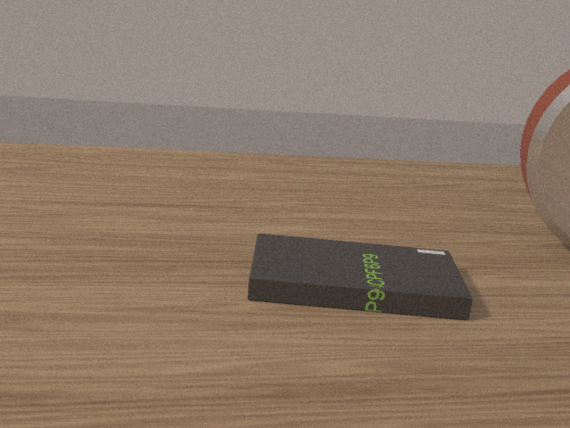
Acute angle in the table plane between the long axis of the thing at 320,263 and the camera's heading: 90°
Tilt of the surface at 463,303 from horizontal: 90°
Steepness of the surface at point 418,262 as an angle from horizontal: 0°
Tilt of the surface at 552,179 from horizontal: 90°
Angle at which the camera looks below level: 19°
